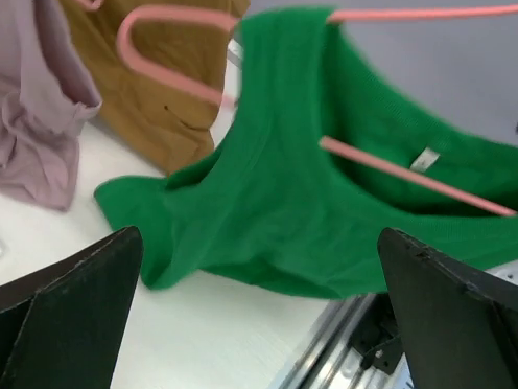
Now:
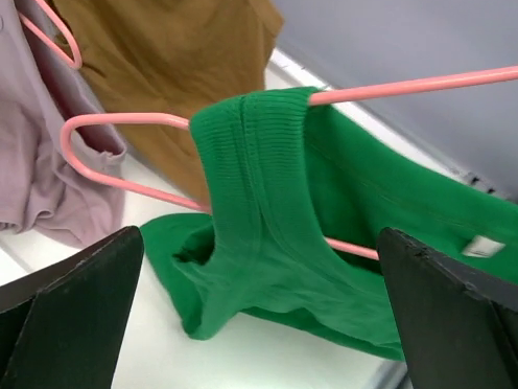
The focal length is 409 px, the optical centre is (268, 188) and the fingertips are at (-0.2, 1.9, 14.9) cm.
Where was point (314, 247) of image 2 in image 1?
[308, 156]
